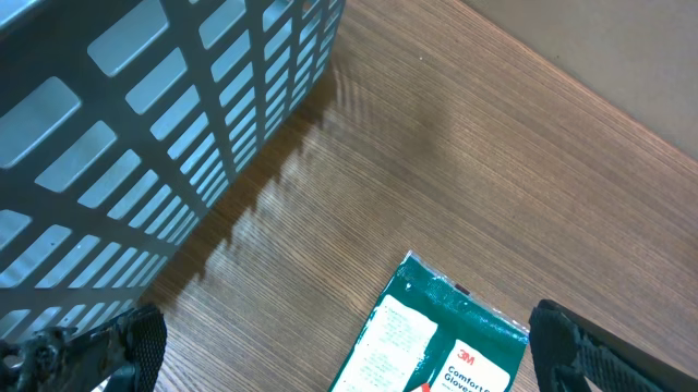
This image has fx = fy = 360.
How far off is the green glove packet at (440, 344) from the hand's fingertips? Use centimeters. 23.8 centimeters
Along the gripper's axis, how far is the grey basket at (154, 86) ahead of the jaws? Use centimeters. 6.1 centimeters
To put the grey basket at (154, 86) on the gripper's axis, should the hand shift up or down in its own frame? up
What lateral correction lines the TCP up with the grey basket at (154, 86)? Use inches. left 2.8 inches
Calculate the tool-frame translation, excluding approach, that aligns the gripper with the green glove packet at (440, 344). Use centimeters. right 7.7 centimeters; down 17.4 centimeters
